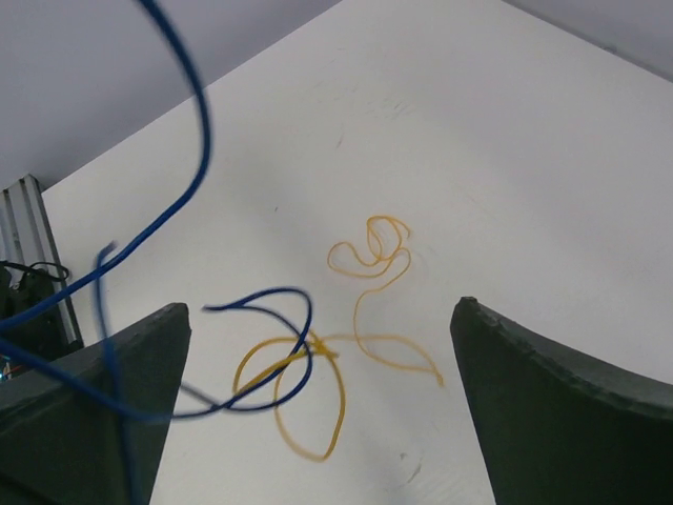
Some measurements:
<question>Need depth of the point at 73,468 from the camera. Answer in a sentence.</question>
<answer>It's 8.0 centimeters away.</answer>
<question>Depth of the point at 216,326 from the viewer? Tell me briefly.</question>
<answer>Roughly 47.9 centimeters.</answer>
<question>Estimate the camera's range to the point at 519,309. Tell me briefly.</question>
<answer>Looks like 41.2 centimeters.</answer>
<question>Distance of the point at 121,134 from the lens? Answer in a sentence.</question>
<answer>I'd say 74.2 centimeters.</answer>
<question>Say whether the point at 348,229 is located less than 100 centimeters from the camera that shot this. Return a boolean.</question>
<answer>true</answer>
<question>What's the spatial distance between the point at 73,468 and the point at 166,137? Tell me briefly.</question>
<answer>Roughly 65.2 centimeters.</answer>
